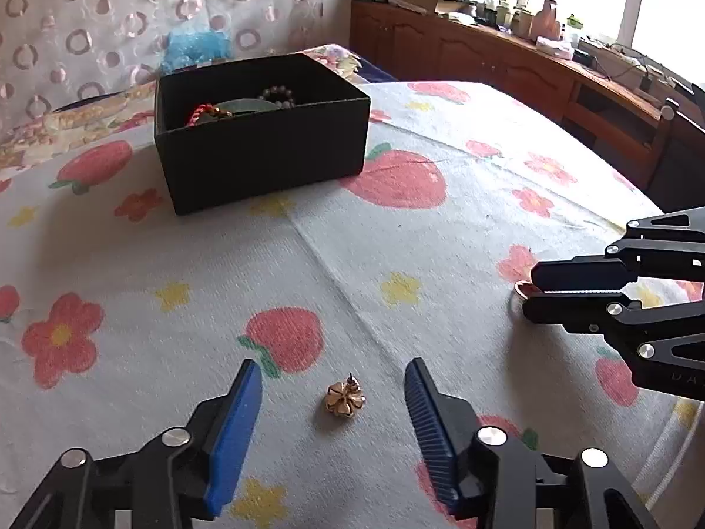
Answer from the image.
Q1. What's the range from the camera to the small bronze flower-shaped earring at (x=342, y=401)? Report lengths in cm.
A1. around 13.3 centimetres

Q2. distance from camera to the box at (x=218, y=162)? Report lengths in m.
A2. around 0.191 metres

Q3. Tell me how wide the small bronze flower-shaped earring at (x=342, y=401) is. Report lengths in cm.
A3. around 1.5 centimetres

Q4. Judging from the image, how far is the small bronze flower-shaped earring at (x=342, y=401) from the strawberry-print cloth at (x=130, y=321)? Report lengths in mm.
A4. around 107 millimetres

